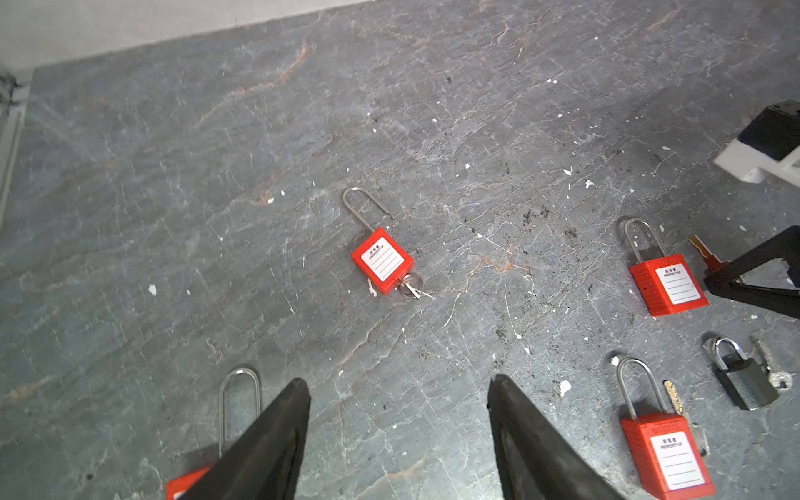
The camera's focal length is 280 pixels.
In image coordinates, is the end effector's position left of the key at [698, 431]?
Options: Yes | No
Yes
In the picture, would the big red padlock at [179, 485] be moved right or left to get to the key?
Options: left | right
right
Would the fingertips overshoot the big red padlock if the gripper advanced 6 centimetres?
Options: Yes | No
Yes
